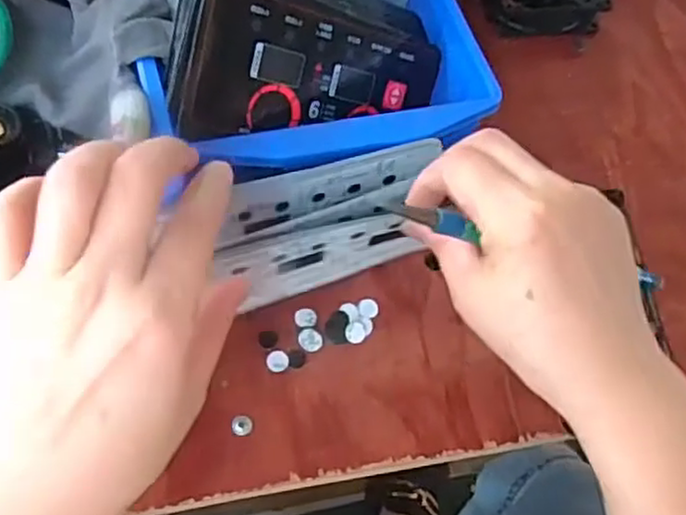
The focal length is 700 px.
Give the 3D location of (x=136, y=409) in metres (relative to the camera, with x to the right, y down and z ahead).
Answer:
(-0.067, 0.049, 0.223)

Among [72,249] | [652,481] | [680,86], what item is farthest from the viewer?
[680,86]

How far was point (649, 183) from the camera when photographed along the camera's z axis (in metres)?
0.46

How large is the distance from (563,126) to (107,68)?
29.5 centimetres

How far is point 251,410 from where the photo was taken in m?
0.36

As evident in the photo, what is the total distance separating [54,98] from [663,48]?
412 mm

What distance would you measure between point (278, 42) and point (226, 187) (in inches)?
4.07

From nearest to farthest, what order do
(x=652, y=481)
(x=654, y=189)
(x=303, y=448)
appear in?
(x=652, y=481)
(x=303, y=448)
(x=654, y=189)

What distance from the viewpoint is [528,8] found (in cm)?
49.1

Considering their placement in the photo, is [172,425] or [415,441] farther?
[415,441]

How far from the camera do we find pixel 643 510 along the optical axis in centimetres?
27.1

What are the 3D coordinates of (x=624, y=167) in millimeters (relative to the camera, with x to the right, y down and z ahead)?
(178, -57, 460)

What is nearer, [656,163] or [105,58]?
[105,58]

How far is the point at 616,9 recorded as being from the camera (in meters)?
0.53

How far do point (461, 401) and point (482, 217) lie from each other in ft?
0.44

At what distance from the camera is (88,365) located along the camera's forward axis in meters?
0.22

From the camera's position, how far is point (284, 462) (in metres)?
0.35

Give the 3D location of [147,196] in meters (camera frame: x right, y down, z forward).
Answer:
(-0.067, -0.021, 0.236)

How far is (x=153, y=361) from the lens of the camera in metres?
0.23

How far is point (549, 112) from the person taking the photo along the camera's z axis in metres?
0.49

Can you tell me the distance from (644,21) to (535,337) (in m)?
0.35

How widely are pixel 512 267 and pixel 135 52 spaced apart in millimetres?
211

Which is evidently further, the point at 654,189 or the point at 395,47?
the point at 654,189
